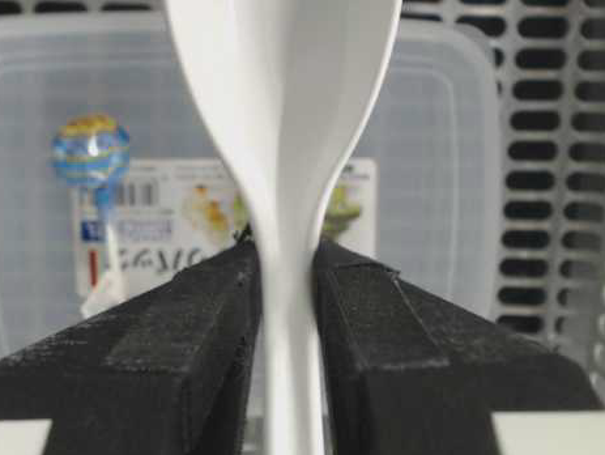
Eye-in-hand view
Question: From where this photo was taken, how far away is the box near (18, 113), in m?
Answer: 0.307 m

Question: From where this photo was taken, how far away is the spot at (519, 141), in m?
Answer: 0.387 m

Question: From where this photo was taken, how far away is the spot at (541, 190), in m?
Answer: 0.391 m

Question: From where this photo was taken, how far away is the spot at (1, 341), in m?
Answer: 0.319 m

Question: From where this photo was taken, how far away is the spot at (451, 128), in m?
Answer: 0.318 m

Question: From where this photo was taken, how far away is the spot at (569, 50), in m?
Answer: 0.375 m

